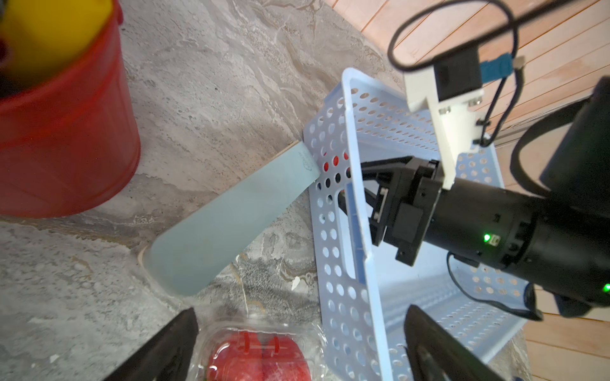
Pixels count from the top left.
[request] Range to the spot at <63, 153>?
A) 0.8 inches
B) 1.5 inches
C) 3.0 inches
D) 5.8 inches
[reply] C)
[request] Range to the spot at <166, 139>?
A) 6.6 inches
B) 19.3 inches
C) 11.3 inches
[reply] A)
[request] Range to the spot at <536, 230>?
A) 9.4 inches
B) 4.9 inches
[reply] B)
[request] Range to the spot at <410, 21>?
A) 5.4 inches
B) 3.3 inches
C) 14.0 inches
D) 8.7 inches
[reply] C)
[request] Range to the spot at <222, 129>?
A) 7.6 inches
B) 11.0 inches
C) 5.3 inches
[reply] A)
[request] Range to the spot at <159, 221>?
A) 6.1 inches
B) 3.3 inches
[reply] A)
